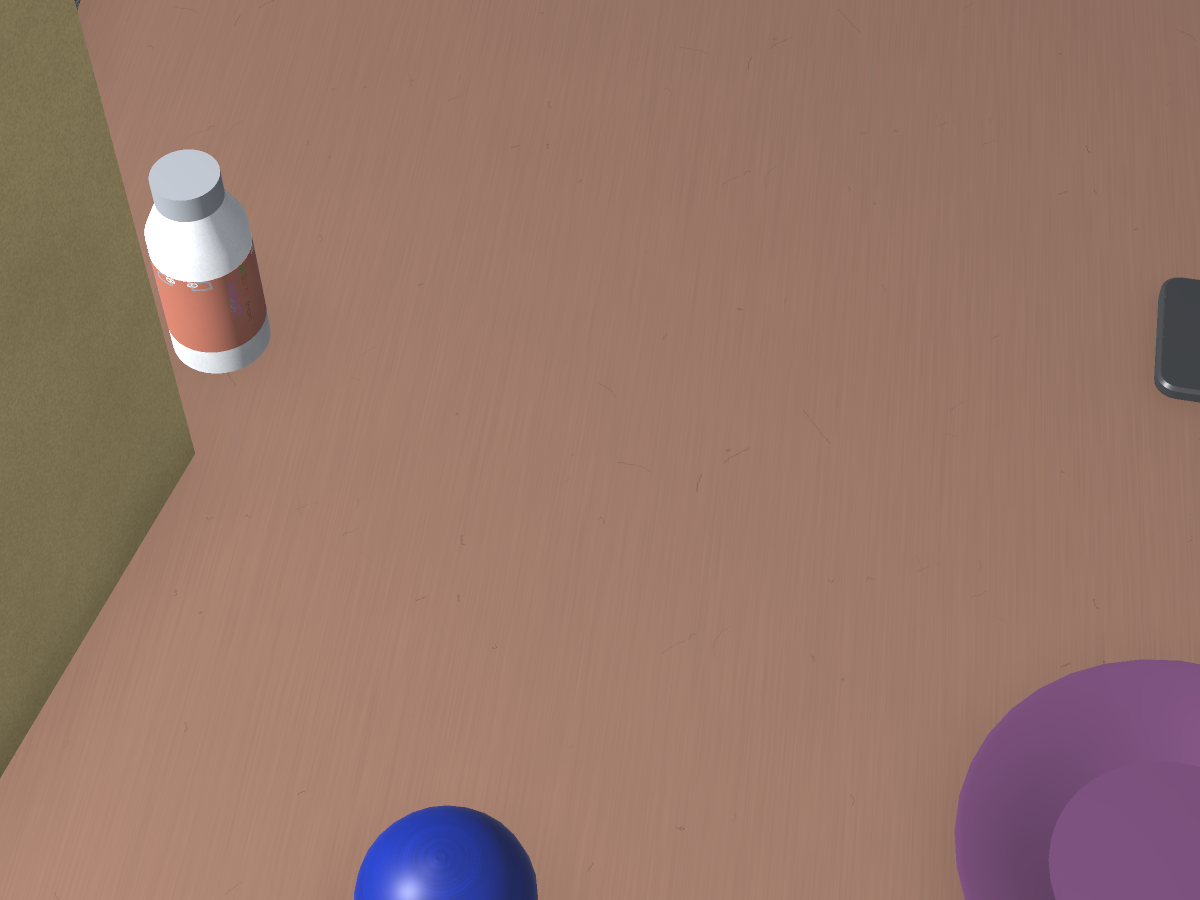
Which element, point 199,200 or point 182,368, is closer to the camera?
point 199,200

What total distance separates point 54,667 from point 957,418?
402 millimetres

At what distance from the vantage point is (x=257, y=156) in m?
1.05

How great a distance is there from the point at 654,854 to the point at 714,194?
351 mm

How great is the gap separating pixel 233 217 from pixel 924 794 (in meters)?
0.38

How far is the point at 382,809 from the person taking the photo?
0.83 metres

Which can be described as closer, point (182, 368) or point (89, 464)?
point (89, 464)

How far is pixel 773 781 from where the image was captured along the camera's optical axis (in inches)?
32.92

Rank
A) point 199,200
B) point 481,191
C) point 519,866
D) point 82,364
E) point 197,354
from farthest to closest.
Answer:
point 481,191 → point 197,354 → point 199,200 → point 82,364 → point 519,866

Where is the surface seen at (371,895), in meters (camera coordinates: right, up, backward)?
(-0.081, -0.157, -0.750)

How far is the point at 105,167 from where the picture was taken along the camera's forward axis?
2.570 ft

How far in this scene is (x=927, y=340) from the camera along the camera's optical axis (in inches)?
38.25

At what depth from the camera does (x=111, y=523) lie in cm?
87.3

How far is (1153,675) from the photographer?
2.768 feet

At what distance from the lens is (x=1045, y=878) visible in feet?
2.64

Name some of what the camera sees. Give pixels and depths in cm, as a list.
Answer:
- bottle (205, 265): 90.6 cm

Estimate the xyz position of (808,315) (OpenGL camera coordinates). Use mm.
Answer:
(96, 62, -981)

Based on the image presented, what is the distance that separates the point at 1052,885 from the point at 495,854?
0.709 feet
